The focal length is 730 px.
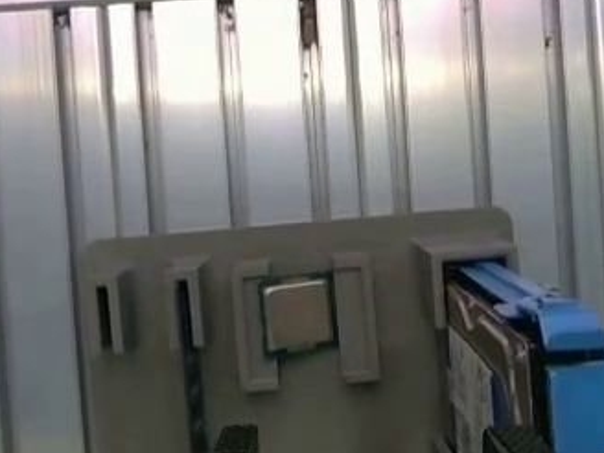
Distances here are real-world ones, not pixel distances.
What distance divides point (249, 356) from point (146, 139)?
116mm

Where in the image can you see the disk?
(527, 360)

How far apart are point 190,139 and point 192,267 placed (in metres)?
0.065

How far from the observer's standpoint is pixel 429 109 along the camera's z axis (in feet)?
1.157

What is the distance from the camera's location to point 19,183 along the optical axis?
359 millimetres

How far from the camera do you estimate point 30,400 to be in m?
0.367

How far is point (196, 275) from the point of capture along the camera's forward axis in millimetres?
330

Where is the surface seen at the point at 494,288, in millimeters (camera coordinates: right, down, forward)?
(69, 22, 263)

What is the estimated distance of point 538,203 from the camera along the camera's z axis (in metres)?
0.356

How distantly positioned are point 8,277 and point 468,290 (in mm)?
221

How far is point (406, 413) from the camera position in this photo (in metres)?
0.356

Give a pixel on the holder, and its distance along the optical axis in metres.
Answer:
(295, 255), 0.350 metres

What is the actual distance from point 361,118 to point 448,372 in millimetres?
126

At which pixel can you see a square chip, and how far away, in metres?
(295, 317), 0.344 metres

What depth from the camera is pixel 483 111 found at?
1.171ft

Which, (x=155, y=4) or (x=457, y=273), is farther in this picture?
(x=155, y=4)

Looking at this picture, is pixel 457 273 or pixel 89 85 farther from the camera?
pixel 89 85

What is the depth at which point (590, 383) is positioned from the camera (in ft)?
0.656

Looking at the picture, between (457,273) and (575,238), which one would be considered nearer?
(457,273)

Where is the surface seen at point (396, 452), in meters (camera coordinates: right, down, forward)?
(0.046, 0.108, 0.358)
